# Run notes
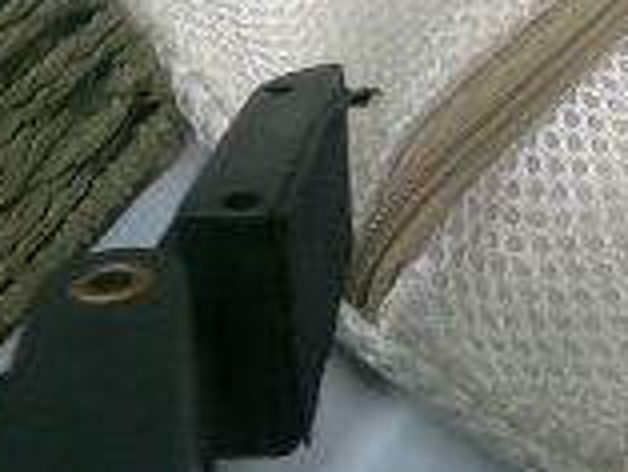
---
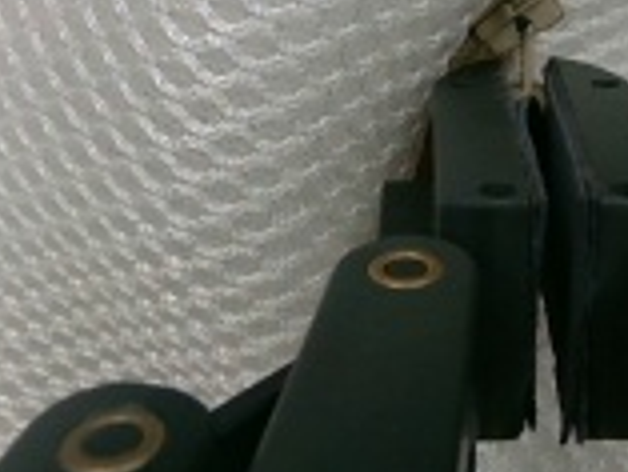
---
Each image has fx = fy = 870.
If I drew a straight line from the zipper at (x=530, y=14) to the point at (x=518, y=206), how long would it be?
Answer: ~1.7 inches
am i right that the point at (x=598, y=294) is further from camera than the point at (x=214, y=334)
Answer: no
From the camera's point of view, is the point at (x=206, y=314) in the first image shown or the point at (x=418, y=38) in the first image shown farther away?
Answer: the point at (x=418, y=38) in the first image shown
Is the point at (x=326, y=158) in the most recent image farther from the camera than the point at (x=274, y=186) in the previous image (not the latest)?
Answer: yes
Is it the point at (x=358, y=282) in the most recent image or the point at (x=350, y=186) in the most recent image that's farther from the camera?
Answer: the point at (x=350, y=186) in the most recent image
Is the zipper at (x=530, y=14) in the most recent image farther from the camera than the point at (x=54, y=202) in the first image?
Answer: no
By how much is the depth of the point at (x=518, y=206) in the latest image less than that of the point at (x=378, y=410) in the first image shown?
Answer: 2.0 inches
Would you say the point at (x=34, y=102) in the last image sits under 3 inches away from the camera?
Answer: no
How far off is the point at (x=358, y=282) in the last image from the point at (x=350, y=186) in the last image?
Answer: ~1.4 inches
